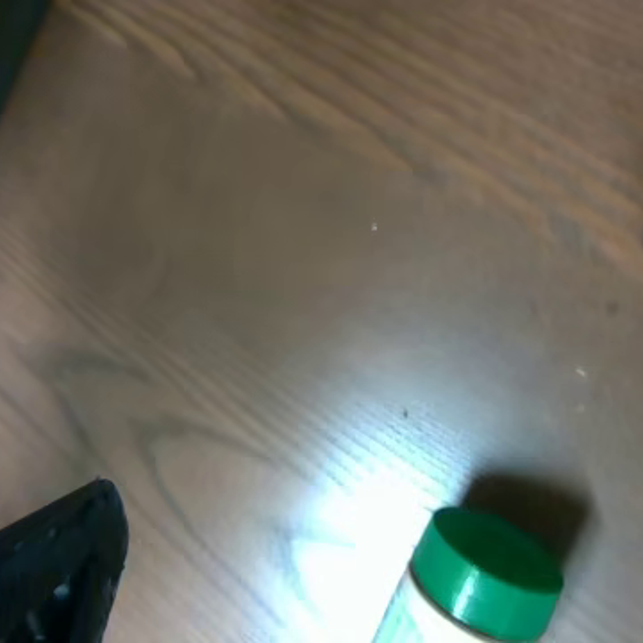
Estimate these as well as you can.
Question: Which side of centre would the green-lidded jar appear on in a copy of this photo wrongly mirrored left-to-right once, right or left?
A) left B) right
Answer: A

Question: To slide the green-lidded jar away from the centre of the photo, which side of it should you push on, left or right?
A) right B) left
Answer: B

